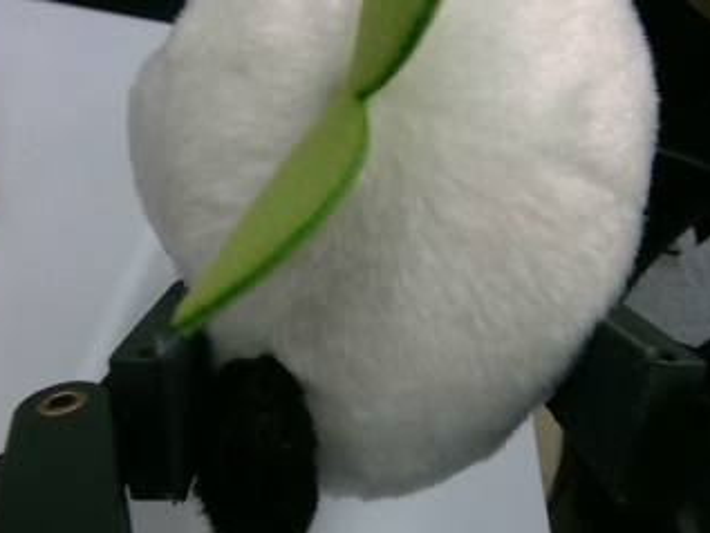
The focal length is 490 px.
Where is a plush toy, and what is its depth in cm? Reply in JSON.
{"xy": [393, 146], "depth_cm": 6.4}
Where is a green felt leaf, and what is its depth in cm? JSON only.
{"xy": [307, 186], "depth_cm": 6.2}
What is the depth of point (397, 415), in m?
0.071
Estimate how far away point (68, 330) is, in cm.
24.8
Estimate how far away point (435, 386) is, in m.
0.071
